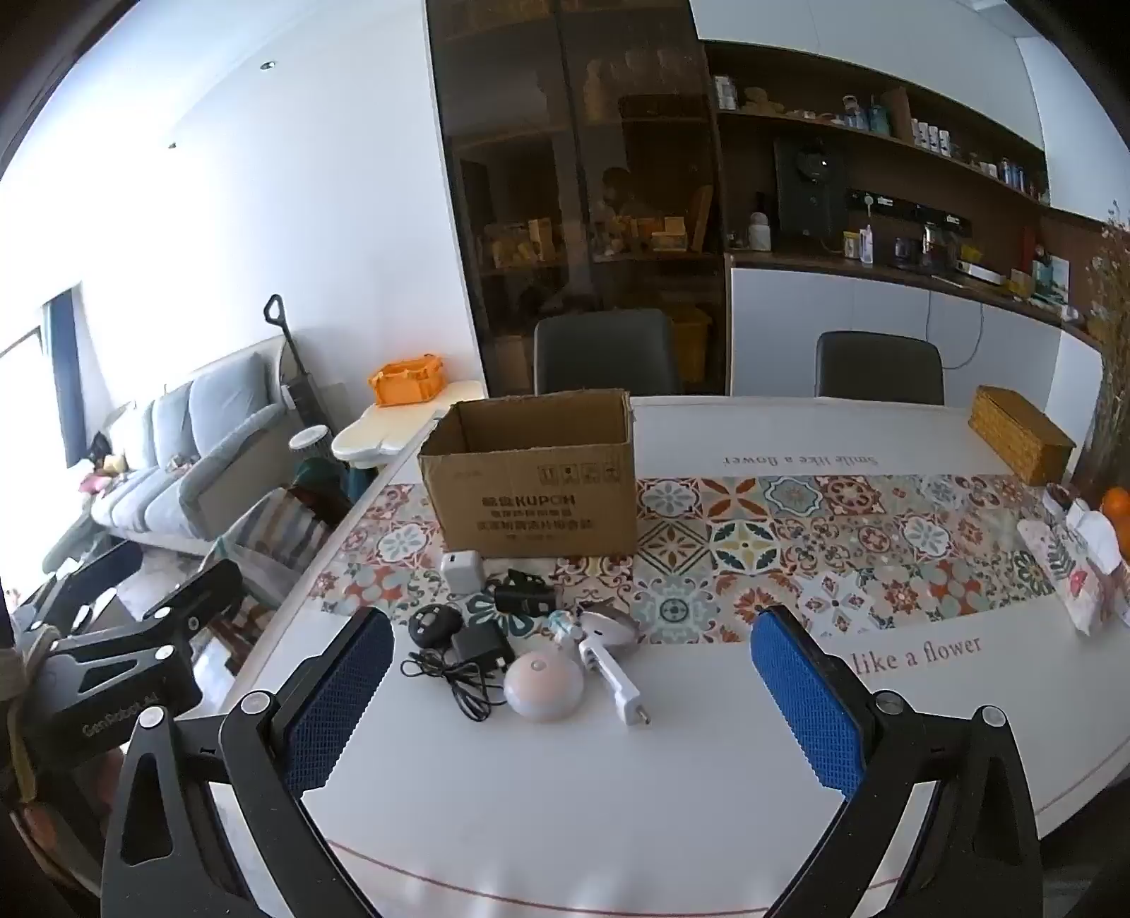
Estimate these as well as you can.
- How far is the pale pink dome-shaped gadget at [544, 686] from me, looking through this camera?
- In camera coordinates, the pale pink dome-shaped gadget at [544, 686] has a depth of 34.7 cm.
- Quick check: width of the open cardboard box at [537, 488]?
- The real width of the open cardboard box at [537, 488] is roughly 23.0 cm.
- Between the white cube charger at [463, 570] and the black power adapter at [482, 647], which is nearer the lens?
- Looking at the black power adapter at [482, 647] and the white cube charger at [463, 570], the camera sits closer to the black power adapter.
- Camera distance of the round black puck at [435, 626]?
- The round black puck at [435, 626] sits 42.3 cm from the camera.
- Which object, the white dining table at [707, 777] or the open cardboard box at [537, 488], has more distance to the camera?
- Of the white dining table at [707, 777] and the open cardboard box at [537, 488], the more remote from the camera is the open cardboard box.
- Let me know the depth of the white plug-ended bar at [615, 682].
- The range from the camera to the white plug-ended bar at [615, 682] is 33.2 cm.
